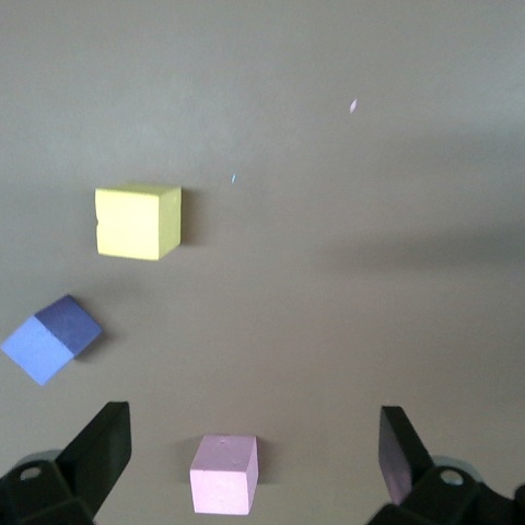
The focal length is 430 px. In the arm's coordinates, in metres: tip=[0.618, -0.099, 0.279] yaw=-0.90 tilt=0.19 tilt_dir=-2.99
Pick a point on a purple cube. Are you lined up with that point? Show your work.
Purple cube: pixel (49, 339)
Spot straight below the gripper: (298, 258)
Error right in the picture ≈ -0.252 m
Error up in the picture ≈ -0.075 m
Picture right, in the arm's axes = (cos(yaw), sin(yaw)) = (cos(-0.90), sin(-0.90)) = (0.622, -0.783)
Picture up, in the arm's axes = (-sin(yaw), cos(yaw)) = (0.783, 0.622)
Move = error right · picture right + error up · picture up = -0.252 · (0.622, -0.783) + (-0.075) · (0.783, 0.622) = (-0.215, 0.151) m
Goal = tip + move = (0.618, -0.099) + (-0.215, 0.151) = (0.403, 0.052) m
Length of the move = √((-0.215)² + 0.151²) = 0.263 m
Lined up (within 0.02 m)? 0.263 ≥ 0.02, so no
